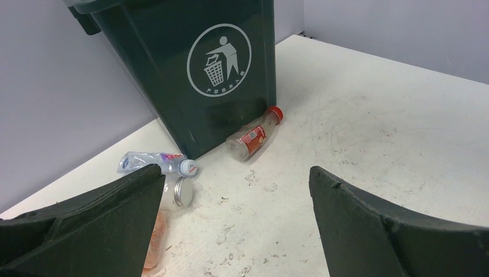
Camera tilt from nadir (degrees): 46°
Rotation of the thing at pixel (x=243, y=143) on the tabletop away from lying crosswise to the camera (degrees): 43°
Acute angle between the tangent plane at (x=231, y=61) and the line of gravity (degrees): 4°
